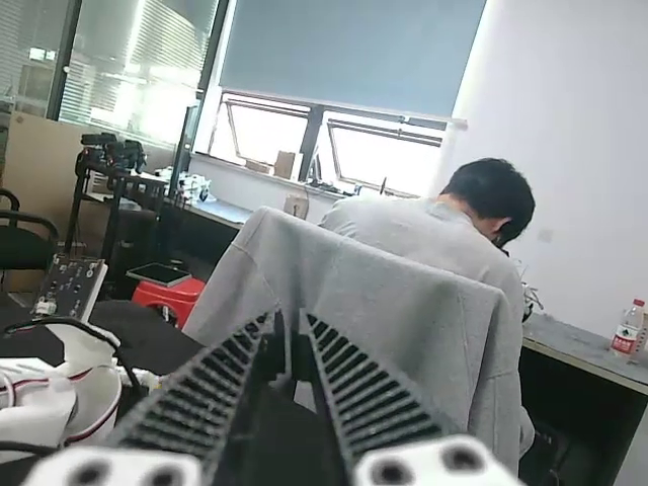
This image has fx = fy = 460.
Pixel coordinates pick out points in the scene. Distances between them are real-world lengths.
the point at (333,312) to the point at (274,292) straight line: 0.12 m
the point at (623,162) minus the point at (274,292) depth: 1.08 m
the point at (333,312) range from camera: 0.76 m
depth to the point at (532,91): 2.14 m
